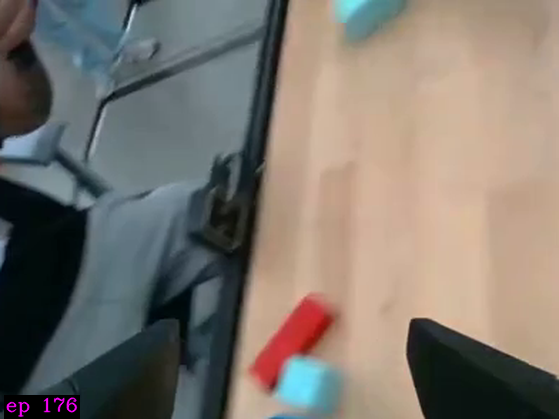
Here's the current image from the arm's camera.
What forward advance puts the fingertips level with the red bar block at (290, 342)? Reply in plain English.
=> 19.1 cm in the pointing direction.
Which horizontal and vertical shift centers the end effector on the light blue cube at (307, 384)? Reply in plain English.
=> Correction is 2.4 cm right and 13.0 cm down.
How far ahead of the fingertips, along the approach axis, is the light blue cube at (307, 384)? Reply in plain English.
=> Around 15.6 cm to go.
